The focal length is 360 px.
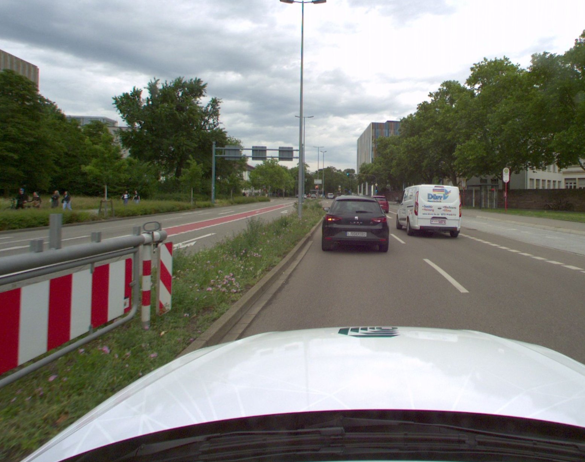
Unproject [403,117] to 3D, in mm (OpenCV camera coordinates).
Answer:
(15722, -15719, 48088)

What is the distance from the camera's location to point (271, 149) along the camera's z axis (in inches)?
1808

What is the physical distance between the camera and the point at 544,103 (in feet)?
90.4

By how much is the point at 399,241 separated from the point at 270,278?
6.18m

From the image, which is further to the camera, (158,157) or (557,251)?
(158,157)

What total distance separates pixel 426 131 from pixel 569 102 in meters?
17.4

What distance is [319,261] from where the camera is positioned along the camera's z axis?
821cm

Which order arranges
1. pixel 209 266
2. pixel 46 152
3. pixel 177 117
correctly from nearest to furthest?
pixel 209 266, pixel 46 152, pixel 177 117

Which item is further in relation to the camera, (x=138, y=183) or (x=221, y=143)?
(x=221, y=143)

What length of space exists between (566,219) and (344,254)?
16754 millimetres

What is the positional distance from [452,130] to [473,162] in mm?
8874

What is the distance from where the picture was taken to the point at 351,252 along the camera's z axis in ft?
30.2

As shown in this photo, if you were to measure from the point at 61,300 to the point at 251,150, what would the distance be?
44330 millimetres

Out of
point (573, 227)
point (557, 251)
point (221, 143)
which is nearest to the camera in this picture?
point (557, 251)

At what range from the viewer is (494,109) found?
3484cm

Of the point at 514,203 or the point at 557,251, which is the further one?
the point at 514,203

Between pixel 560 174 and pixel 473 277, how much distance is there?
68.0 m

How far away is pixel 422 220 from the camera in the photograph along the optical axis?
486 inches

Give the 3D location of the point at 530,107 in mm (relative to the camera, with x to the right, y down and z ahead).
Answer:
(21733, -11025, 28848)

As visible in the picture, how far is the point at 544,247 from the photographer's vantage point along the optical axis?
10.4 meters

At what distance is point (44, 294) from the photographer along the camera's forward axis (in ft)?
9.72

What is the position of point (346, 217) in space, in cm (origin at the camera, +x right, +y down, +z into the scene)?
(130, -31, 846)

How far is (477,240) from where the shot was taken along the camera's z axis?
12.2 m
